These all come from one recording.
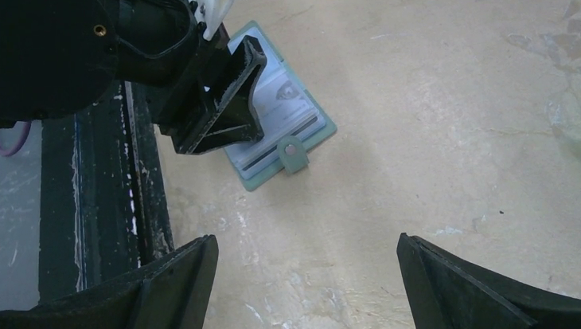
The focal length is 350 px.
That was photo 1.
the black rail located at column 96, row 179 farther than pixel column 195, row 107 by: 15 centimetres.
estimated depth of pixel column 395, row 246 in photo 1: 27 centimetres.
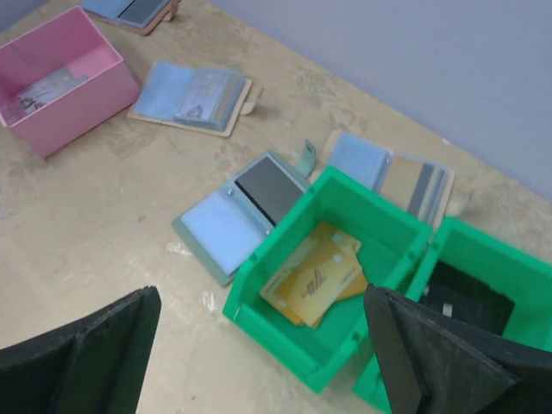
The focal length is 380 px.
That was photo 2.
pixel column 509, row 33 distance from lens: 35 centimetres.
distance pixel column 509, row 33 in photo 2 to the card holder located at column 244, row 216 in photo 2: 32 centimetres.
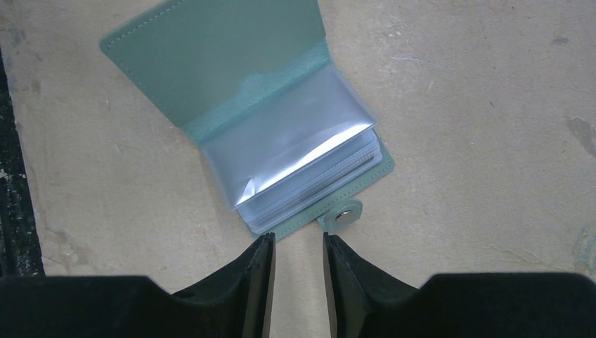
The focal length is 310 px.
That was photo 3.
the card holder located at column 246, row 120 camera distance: 18 centimetres.
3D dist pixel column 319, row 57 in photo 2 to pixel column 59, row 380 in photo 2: 55 centimetres.
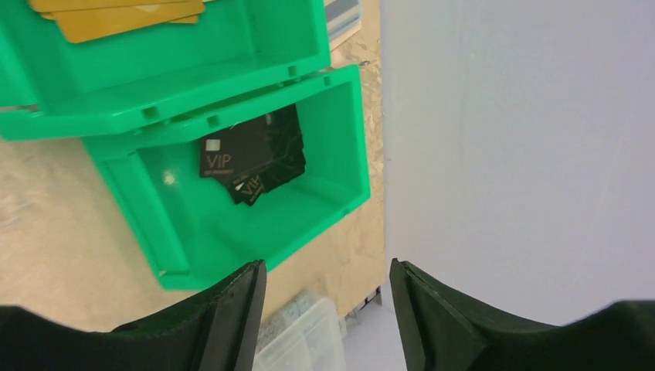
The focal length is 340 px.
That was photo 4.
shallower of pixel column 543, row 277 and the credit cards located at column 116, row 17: The credit cards located at column 116, row 17.
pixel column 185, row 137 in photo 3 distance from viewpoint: 20 centimetres.
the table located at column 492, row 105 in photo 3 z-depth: 20 centimetres.
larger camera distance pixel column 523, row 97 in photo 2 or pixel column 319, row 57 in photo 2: Pixel column 319, row 57 in photo 2.
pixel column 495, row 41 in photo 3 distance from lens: 20 centimetres.
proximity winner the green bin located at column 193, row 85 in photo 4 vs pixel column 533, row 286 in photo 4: The green bin located at column 193, row 85 in photo 4.
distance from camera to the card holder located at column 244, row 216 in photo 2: 45 centimetres.
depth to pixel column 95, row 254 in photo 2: 45 centimetres.
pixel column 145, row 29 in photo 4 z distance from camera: 21 centimetres.
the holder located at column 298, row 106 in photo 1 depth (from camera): 33 centimetres.
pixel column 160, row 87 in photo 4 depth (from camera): 19 centimetres.
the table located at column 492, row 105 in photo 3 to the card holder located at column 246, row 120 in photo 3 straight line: 16 centimetres.
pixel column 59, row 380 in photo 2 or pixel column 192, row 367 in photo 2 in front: Pixel column 59, row 380 in photo 2.
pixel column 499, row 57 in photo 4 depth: 31 centimetres.
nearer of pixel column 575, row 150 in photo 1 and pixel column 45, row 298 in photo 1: Pixel column 575, row 150 in photo 1.
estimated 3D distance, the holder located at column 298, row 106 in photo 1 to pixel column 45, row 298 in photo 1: 31 centimetres.
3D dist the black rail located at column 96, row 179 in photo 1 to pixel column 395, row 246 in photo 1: 32 centimetres.
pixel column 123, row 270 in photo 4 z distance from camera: 25 centimetres.
